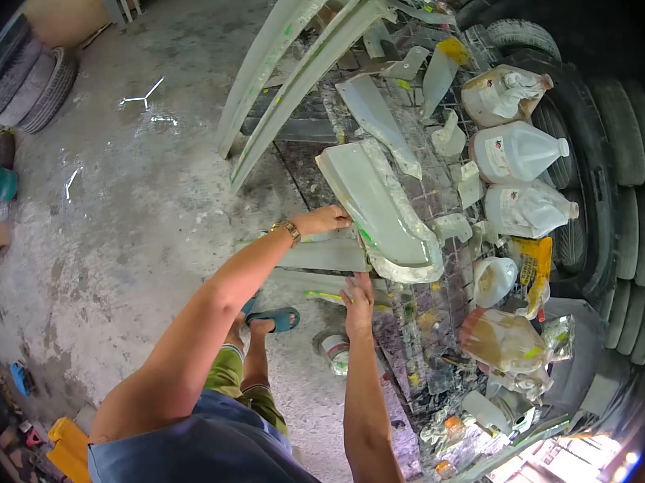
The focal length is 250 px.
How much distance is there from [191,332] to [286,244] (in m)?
0.24

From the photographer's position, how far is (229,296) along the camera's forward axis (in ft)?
1.05

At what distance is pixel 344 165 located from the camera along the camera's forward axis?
0.45 metres

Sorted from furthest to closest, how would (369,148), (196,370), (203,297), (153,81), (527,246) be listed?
(153,81)
(527,246)
(369,148)
(203,297)
(196,370)

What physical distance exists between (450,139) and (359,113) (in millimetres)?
248

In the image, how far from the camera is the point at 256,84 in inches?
22.75

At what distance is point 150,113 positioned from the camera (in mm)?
990

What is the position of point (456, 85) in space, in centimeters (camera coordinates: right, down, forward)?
(41.3, -47.8, 55.9)

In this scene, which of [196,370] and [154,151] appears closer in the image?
[196,370]

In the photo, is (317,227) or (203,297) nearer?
(203,297)

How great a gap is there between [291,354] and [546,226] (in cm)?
129.4

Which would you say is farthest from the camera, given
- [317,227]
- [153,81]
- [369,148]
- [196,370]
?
[153,81]

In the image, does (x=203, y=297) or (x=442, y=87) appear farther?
(x=442, y=87)

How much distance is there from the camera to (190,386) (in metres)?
0.19

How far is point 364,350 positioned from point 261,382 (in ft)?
1.76

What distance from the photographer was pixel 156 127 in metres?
1.01

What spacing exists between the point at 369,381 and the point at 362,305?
15.6 centimetres

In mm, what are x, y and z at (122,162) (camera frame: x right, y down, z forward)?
(-1086, -442, 968)

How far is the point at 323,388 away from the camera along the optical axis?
4.351ft

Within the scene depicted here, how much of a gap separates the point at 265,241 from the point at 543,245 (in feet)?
2.79

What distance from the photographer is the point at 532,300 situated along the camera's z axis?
1.641 feet

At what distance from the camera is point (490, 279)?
574 millimetres

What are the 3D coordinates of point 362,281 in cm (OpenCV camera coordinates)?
(9.1, 9.3, 56.0)
